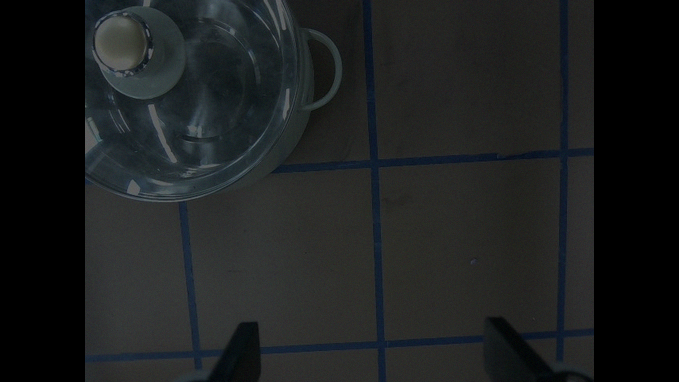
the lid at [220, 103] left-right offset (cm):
13.8 to the left
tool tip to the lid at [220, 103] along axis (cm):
23.3
